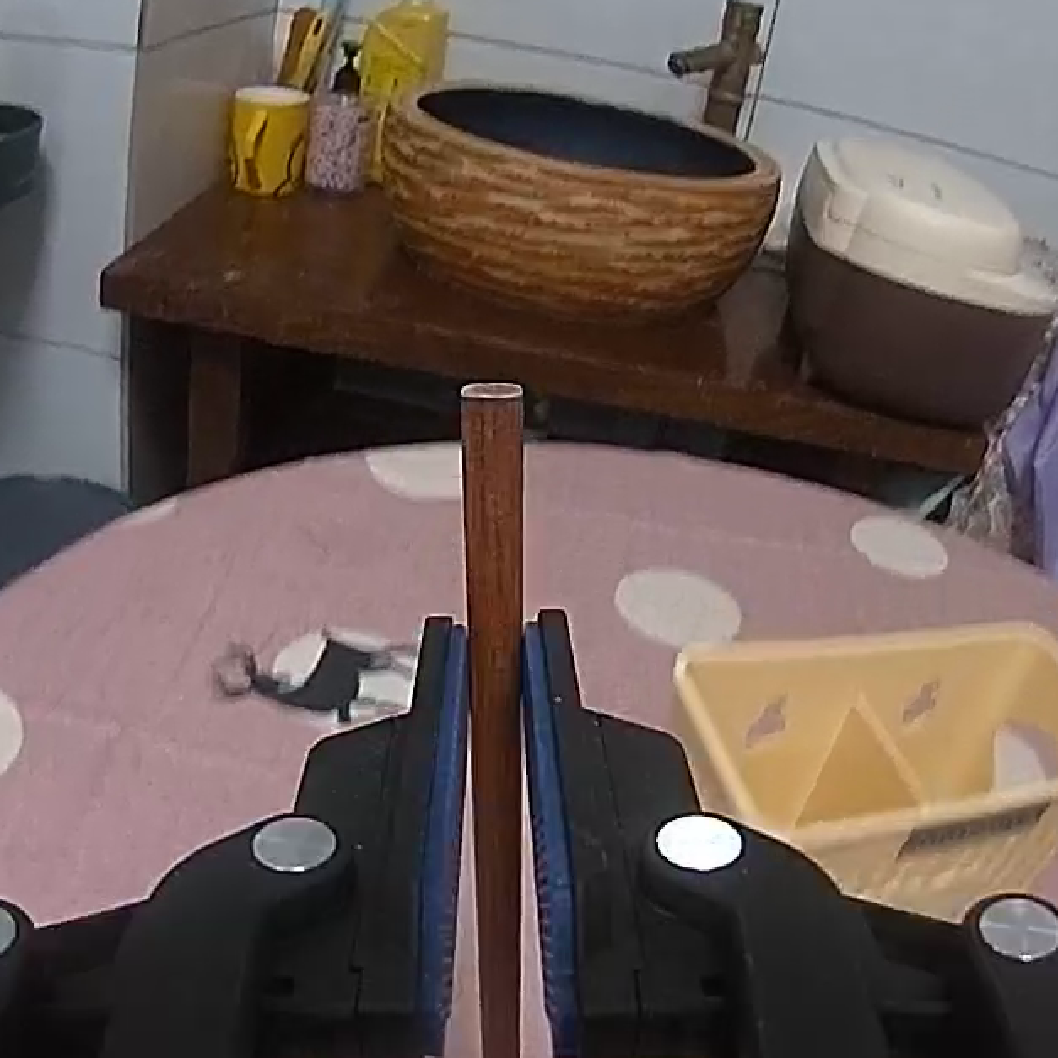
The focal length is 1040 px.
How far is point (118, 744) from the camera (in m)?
0.397
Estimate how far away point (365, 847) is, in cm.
7.7
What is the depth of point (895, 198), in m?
0.767
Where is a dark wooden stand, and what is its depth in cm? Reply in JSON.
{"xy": [309, 274], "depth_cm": 91.0}
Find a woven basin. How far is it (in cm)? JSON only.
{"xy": [562, 205], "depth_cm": 82.4}
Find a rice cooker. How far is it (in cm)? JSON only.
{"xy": [918, 304], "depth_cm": 76.9}
